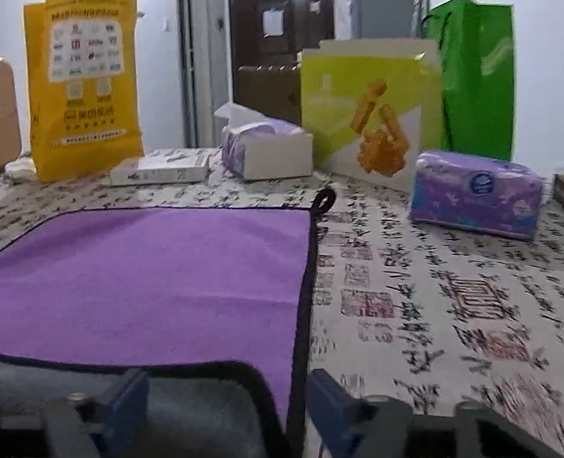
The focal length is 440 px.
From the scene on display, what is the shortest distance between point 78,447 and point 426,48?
1.746ft

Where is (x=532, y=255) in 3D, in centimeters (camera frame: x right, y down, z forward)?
(23.2, 1.8, 35.5)

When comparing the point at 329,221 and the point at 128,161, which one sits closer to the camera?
the point at 329,221

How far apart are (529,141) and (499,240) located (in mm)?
970

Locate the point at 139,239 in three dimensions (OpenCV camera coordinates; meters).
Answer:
(-0.123, 0.008, 0.363)

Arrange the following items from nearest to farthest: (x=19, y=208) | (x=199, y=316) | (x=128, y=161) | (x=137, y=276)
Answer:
(x=199, y=316)
(x=137, y=276)
(x=19, y=208)
(x=128, y=161)

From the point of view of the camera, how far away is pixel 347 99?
0.558 metres

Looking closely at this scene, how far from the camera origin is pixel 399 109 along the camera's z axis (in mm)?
505

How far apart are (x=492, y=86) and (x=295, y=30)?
4418 mm

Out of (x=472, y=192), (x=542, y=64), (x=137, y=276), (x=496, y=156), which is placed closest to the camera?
(x=137, y=276)

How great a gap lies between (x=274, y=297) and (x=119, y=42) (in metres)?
0.520

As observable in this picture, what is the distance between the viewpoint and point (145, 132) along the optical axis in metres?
2.948

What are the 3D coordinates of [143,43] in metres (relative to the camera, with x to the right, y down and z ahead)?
(-0.935, -1.341, 2.775)

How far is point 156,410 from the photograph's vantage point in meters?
0.151

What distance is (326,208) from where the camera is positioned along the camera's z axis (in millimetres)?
443

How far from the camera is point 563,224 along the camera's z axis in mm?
446

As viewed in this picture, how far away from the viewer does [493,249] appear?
0.362m

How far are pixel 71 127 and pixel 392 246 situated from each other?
1.622ft

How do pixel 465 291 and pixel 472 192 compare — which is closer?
pixel 465 291

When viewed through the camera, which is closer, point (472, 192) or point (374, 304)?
point (374, 304)

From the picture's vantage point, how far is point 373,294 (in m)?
0.287

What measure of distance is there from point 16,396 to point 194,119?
12.887 ft

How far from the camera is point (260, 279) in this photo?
29.6 centimetres
